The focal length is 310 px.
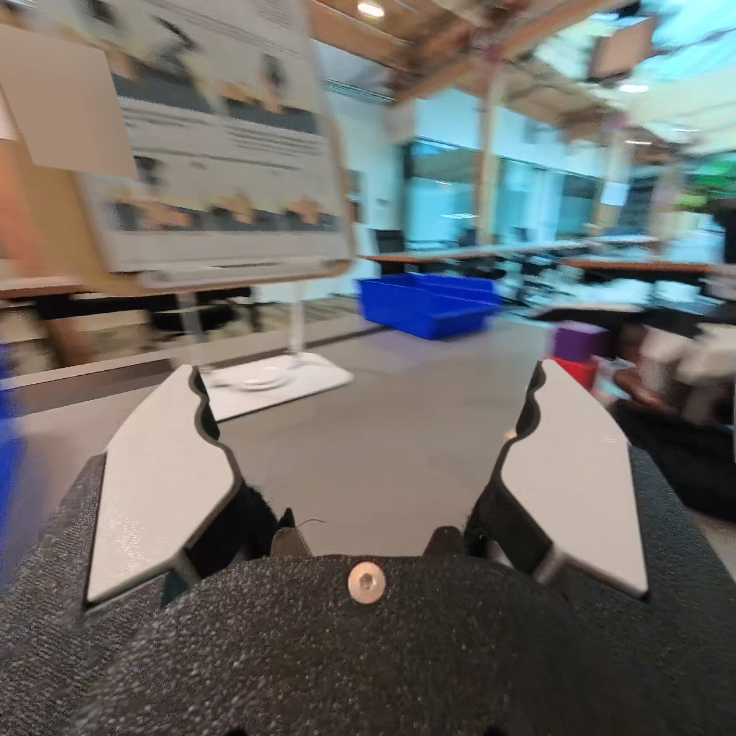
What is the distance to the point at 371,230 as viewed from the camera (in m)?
3.084

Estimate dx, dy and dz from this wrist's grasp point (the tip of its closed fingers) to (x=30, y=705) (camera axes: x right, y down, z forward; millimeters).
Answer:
(-45, 54, -103)

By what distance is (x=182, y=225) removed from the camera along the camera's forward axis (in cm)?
33.1

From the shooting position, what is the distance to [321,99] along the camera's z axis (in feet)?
1.367

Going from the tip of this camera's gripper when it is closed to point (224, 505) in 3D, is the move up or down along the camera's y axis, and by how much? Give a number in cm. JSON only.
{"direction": "down", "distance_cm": 3.8}

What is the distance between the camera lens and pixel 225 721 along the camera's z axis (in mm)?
38

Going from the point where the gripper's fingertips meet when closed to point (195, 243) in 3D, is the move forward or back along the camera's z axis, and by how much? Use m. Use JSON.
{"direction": "forward", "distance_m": 0.194}

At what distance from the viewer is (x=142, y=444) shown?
0.265 feet

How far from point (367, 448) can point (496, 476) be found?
239 millimetres

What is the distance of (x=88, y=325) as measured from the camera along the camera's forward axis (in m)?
3.809

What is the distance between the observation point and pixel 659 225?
16.055 feet

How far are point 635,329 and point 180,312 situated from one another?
7.472ft

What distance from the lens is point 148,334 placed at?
3374 mm

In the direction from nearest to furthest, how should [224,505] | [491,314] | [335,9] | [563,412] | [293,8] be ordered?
[224,505], [563,412], [293,8], [491,314], [335,9]

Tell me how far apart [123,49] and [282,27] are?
19.4cm

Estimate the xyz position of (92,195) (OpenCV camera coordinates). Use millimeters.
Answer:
(-257, -161, 288)

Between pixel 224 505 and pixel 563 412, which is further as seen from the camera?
pixel 563 412

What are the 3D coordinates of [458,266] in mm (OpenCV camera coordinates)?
(818, -915, 2786)

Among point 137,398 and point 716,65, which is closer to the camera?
point 137,398

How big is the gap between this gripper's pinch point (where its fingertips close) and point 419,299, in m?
0.492

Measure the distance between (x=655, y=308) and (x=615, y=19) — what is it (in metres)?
2.682

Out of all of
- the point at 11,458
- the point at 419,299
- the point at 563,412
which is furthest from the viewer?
the point at 419,299

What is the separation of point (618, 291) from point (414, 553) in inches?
94.22

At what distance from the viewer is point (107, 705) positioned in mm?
39

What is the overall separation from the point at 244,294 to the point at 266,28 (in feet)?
5.308

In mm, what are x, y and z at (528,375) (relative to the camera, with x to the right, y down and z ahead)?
(236, 10, 456)

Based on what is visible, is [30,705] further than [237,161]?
No
